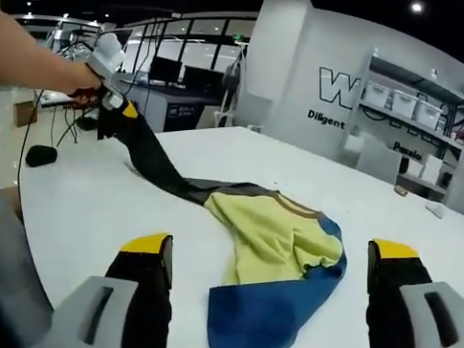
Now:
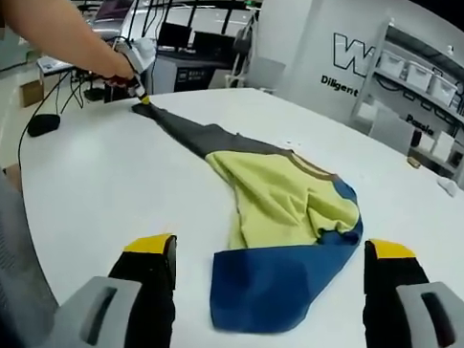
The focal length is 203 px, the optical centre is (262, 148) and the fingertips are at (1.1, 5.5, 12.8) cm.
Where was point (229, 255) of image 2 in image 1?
[223, 290]
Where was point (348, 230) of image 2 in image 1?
[332, 265]
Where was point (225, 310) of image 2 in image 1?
[222, 336]
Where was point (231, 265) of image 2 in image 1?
[225, 298]
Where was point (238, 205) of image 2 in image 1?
[235, 245]
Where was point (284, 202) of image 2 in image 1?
[272, 242]
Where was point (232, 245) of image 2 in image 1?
[227, 281]
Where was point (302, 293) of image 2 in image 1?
[290, 322]
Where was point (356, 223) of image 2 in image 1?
[340, 257]
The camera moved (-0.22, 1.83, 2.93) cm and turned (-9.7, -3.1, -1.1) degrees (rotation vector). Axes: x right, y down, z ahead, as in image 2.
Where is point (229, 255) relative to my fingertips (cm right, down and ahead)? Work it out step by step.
Same point in image 1: (223, 290)
Lens distortion: too large to triangulate
Estimated depth ≈ 18.0 cm
Right of the camera ≈ -3.4 cm
Down from the camera ≈ 10.6 cm
From the fingertips = (right, down, depth) - fingertips = (-3.4, 10.6, 18.0) - (1.1, 5.5, 12.8) = (-4.5, 5.1, 5.2) cm
Between the fingers? no
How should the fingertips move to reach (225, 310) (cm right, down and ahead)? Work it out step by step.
Same point in image 1: (222, 336)
Lens distortion: too large to triangulate
Estimated depth ≈ 14.0 cm
Right of the camera ≈ -3.4 cm
Down from the camera ≈ 14.8 cm
From the fingertips = (right, down, depth) - fingertips = (-3.4, 14.8, 14.0) - (1.1, 5.5, 12.8) = (-4.5, 9.3, 1.2) cm
Between the fingers? no
